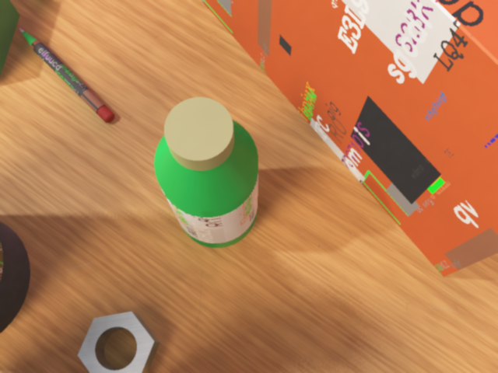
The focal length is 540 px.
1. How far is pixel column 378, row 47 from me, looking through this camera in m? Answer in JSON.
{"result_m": 0.243}
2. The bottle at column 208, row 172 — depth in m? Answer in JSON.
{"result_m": 0.246}
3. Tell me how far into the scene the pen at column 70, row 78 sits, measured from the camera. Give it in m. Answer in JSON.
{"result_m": 0.379}
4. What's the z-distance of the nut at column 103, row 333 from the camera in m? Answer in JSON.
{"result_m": 0.317}
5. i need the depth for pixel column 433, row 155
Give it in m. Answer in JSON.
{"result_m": 0.261}
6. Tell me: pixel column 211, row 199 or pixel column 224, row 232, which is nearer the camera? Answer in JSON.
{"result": "pixel column 211, row 199"}
